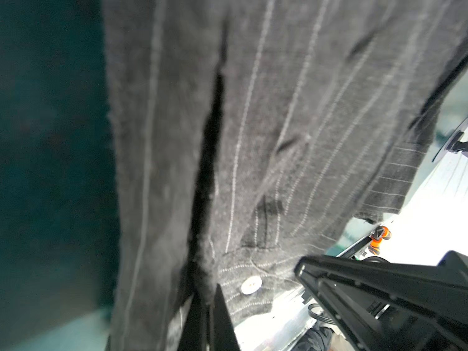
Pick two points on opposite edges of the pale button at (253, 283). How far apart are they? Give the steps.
True span ~ 1.6 cm
Edges: (242, 293), (260, 277)
Span in pixels = sqrt((260 - 242)**2 + (293 - 277)**2) = 24 px
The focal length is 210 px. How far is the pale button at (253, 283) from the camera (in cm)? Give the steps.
Depth = focal length * true span / span in pixels = 210 * 1.6 / 24 = 14.0 cm
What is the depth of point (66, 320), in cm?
7.2
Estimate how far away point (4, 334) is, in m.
0.061
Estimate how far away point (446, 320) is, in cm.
10.9
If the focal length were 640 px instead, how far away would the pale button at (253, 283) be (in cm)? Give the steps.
Depth = focal length * true span / span in pixels = 640 * 1.6 / 24 = 42.7 cm
